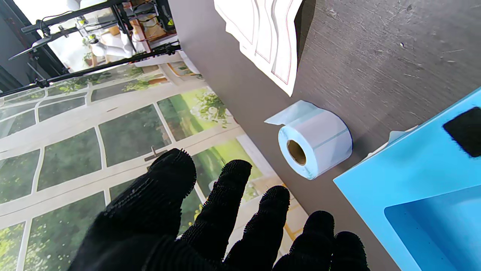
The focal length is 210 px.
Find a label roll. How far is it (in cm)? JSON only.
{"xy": [315, 142], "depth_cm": 26.5}
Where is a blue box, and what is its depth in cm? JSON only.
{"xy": [405, 195], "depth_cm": 16.9}
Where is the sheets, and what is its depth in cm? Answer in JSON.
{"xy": [266, 34], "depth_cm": 33.0}
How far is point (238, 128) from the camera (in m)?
0.664
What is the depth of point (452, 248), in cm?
20.6
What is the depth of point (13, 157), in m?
0.605
